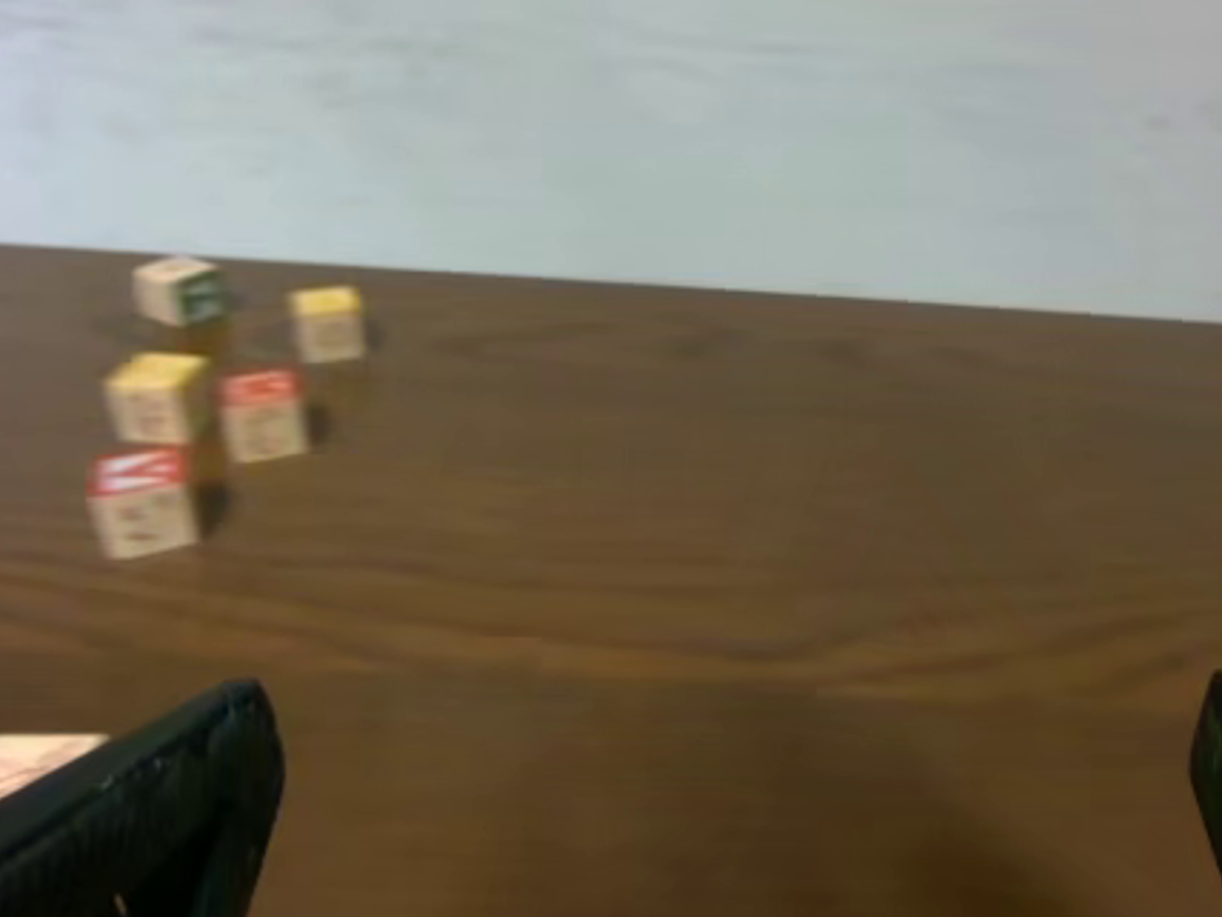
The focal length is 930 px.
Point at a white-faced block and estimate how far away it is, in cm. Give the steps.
Location: (144, 515)
Endpoints: (132, 452), (150, 553)
Size in pixels = sqrt((150 - 132)^2 + (553 - 452)^2) = 103 px
True size: about 4.0 cm
Depth = focal length * true size / size in pixels = 930 * 4.0 / 103 = 36.1 cm
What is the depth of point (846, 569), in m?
0.381
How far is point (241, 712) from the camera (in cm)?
8.9
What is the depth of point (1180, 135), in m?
0.564
